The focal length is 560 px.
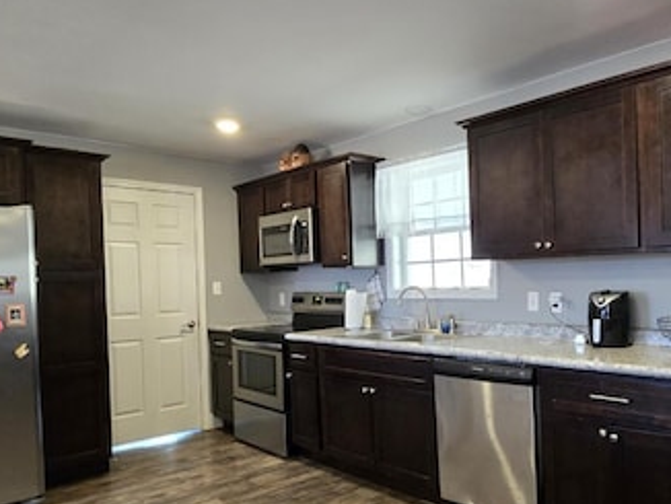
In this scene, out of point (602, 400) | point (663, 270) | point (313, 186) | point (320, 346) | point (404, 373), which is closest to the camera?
point (602, 400)

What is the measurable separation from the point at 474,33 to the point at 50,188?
297 centimetres

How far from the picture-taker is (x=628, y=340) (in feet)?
8.52

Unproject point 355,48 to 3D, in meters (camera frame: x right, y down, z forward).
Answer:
(0.13, -1.00, 2.90)

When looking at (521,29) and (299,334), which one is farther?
(299,334)

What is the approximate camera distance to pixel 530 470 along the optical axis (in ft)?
8.03

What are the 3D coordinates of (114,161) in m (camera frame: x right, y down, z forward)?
(-1.72, -0.69, 4.94)

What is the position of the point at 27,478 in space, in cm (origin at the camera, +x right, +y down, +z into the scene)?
(-176, 135, 350)

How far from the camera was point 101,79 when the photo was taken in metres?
3.43

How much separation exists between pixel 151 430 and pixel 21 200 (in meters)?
2.18

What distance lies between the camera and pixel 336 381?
368cm

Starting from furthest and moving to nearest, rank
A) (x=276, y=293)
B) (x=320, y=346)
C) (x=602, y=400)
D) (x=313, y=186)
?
(x=276, y=293) > (x=313, y=186) > (x=320, y=346) > (x=602, y=400)

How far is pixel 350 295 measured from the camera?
421 cm

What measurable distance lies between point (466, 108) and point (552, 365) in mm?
1988

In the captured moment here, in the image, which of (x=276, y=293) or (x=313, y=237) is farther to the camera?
(x=276, y=293)

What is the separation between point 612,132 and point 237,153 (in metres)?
3.45

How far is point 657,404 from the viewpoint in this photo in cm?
197

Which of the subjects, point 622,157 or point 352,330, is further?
point 352,330

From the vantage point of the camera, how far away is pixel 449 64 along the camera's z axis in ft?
10.1

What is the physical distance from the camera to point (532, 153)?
2891mm

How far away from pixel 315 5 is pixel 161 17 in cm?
67

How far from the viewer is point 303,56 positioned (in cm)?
302

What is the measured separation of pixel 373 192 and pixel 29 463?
2.82m
